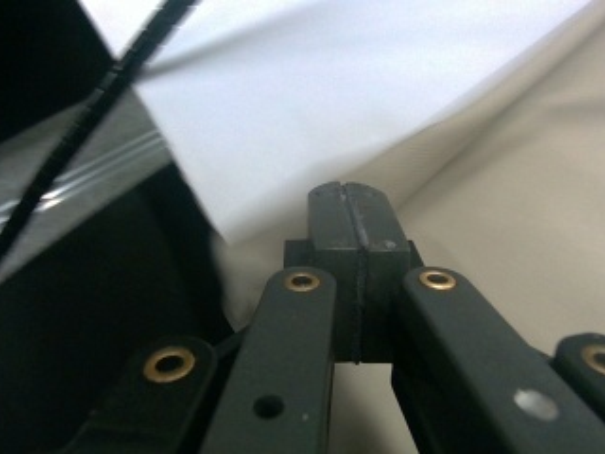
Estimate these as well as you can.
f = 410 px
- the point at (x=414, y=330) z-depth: 7.2 cm
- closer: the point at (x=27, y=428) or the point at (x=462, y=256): the point at (x=462, y=256)
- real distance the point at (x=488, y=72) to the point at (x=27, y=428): 26.8 cm
